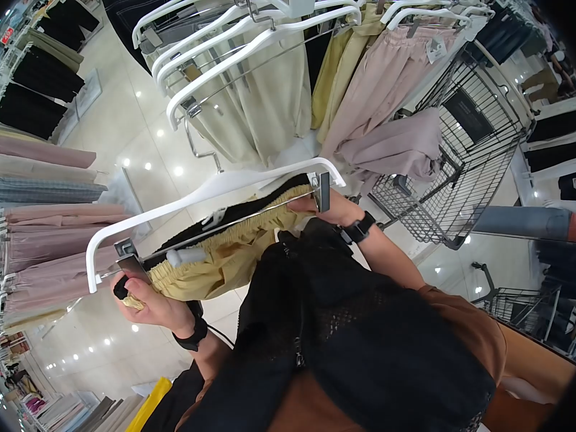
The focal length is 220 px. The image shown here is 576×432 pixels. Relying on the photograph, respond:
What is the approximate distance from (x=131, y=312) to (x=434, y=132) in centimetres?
84.8

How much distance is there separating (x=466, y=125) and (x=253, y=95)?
99.6cm

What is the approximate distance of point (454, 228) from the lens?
0.693 metres

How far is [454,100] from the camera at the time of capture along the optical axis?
2.341ft

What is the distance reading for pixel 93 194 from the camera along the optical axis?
1.012 metres

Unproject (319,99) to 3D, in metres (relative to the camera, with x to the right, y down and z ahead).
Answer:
(0.143, -0.508, 0.871)

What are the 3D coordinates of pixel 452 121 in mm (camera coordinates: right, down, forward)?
(841, -471, 811)

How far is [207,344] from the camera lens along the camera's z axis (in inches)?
11.35

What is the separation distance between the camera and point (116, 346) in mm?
1673

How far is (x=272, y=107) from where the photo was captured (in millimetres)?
726

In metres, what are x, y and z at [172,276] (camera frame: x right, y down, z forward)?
(-0.131, 0.070, 0.222)

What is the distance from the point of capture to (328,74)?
671 millimetres

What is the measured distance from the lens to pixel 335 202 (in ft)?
1.207

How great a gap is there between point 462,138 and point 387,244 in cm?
98.1

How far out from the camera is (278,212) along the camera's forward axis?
12.81 inches

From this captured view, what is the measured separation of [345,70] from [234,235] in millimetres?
541
